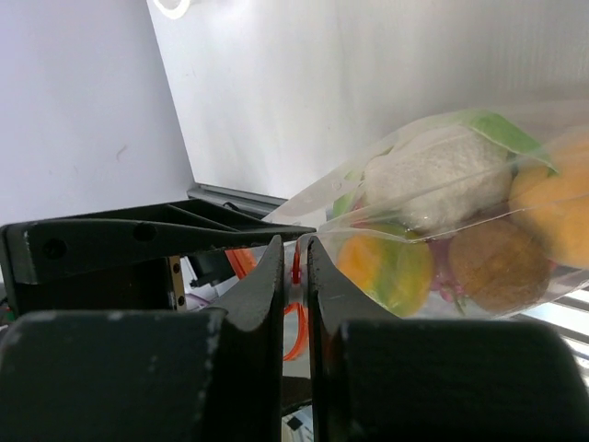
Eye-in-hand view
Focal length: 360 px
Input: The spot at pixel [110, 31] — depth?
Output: 70.4 cm
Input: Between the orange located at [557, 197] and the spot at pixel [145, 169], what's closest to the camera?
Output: the orange located at [557, 197]
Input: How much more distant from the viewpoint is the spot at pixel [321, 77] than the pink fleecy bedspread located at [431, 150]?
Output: not in view
